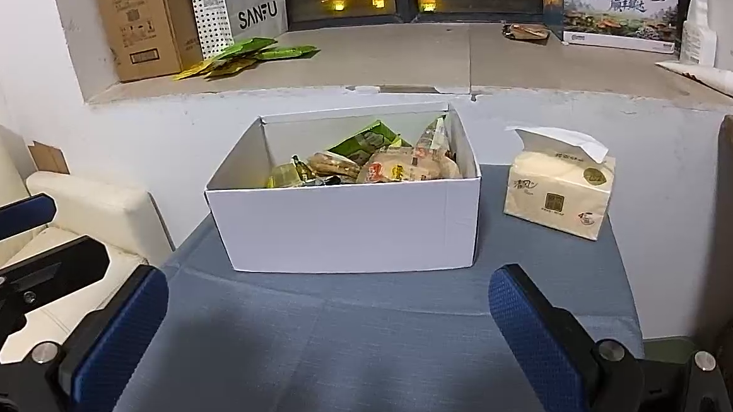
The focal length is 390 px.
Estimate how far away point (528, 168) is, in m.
0.42
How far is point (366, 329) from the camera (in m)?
0.36
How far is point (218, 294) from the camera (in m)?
0.42
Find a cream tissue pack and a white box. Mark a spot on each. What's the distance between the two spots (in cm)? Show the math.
Cream tissue pack: at (564, 172), depth ≈ 39.4 cm
White box: at (371, 226), depth ≈ 39.1 cm
Gap in the image plane ≈ 24.0 cm
Depth gap = 39.4 - 39.1 = 0.3 cm
Total distance = √(gap in the image plane² + depth gap²) = √(24.0² + 0.3²) = 24.0 cm
